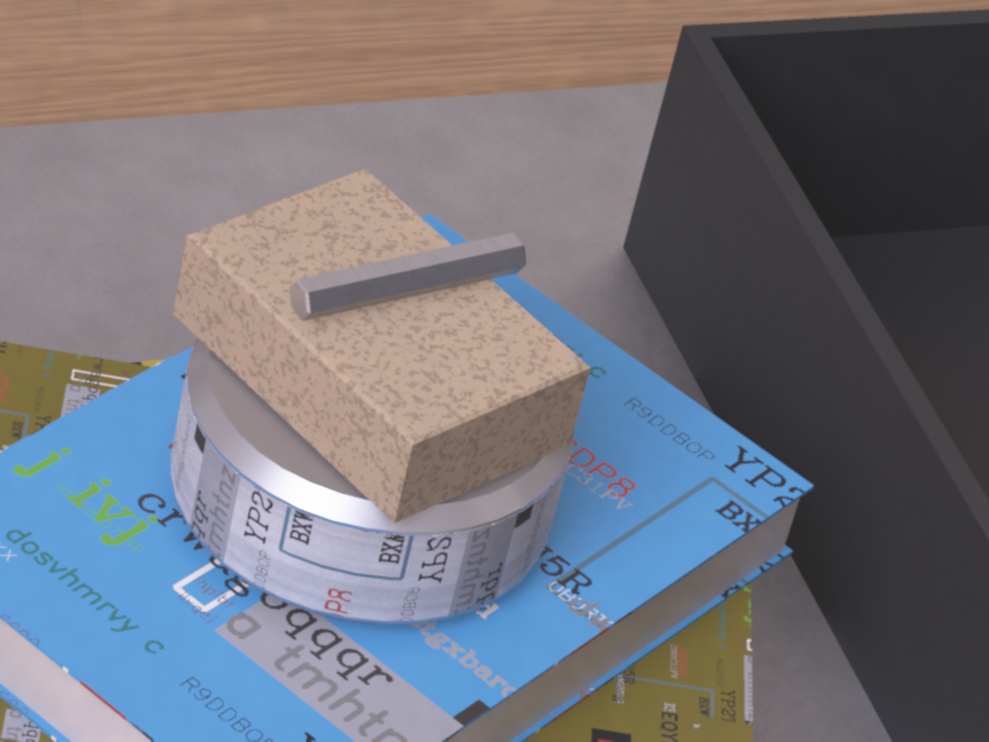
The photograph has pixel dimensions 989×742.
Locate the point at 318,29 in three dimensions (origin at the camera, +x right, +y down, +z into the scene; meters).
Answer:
(-0.112, -0.217, 2.567)

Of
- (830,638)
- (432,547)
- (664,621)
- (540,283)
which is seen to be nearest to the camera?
(432,547)

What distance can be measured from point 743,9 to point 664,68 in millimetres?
98

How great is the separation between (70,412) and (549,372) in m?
0.118

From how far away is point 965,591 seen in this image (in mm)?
929

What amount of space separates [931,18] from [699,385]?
0.384ft

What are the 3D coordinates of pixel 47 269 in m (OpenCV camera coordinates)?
(-0.116, -0.026, 1.044)

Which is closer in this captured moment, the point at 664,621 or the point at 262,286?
the point at 262,286

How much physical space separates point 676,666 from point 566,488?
0.047 metres

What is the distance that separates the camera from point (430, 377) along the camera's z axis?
83.8 cm

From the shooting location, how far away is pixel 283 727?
0.836m

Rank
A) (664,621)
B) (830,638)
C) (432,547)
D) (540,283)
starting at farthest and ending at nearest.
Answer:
1. (540,283)
2. (830,638)
3. (664,621)
4. (432,547)

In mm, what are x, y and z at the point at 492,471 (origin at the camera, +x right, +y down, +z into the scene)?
(-1, 21, 850)

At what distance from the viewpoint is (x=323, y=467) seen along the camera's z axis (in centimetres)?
84.6

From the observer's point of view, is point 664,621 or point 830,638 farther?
point 830,638

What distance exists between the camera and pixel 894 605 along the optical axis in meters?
0.963

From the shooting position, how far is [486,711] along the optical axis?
851mm

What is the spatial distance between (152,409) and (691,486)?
123 mm

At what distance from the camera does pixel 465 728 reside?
2.793 ft

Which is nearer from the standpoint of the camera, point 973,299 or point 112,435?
point 112,435

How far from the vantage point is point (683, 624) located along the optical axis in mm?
913

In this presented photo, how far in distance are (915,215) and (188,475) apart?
318 millimetres

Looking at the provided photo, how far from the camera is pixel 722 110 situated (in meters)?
1.030
